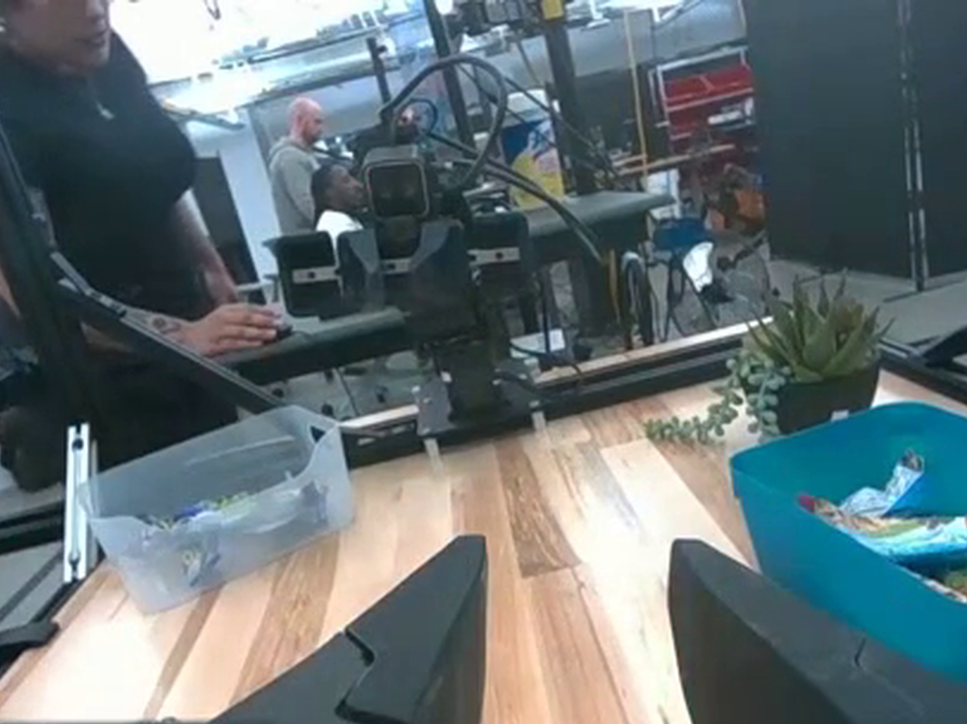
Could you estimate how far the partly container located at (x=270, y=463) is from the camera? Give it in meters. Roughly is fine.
0.71 meters
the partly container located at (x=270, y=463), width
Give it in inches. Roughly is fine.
7 inches
